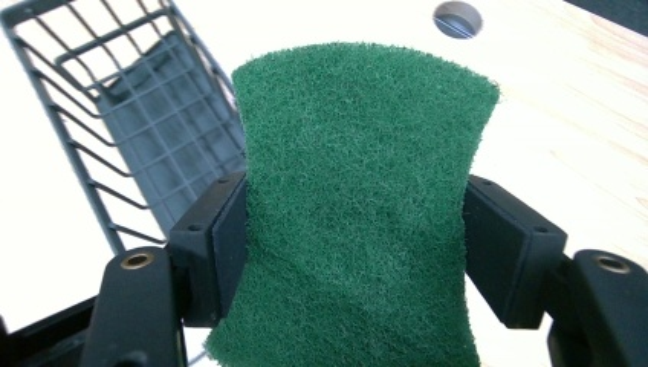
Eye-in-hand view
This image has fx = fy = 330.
Taking 0.17 m as the threshold, is the surface at (529, 20) beyond it from the camera? Answer yes or no.
Answer: Yes
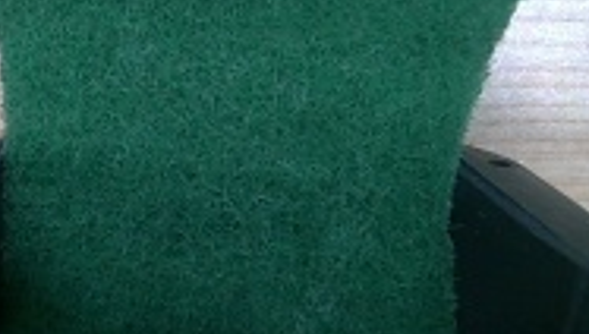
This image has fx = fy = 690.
Taking 0.05 m as the threshold, is the surface at (439, 256) beyond it from the camera? Answer yes or no.
Answer: Yes
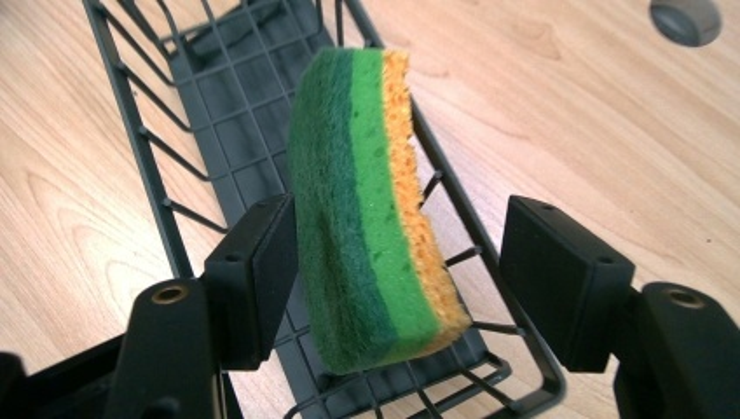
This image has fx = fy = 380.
Taking 0.5 m as the threshold, is the surface at (278, 364) beyond it from the camera? Answer yes or no.
Answer: No
